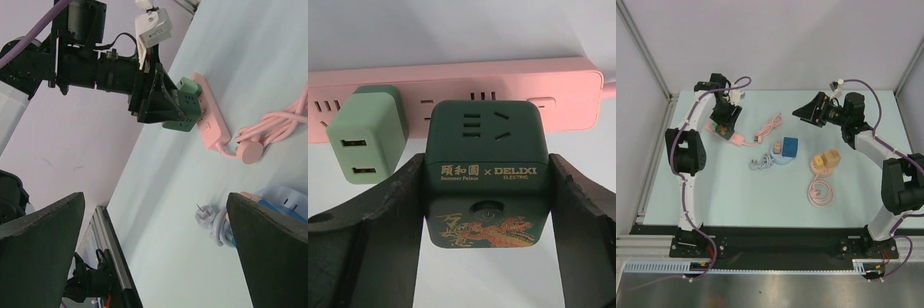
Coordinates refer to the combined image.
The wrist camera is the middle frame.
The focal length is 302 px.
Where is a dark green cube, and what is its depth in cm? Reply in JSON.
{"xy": [485, 169], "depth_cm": 12.6}
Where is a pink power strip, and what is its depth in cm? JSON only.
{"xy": [553, 89], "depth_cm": 19.6}
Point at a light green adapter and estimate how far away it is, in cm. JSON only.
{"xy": [368, 135], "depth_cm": 16.1}
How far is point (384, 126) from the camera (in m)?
0.170
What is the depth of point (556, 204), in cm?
12.3
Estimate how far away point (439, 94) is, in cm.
19.7
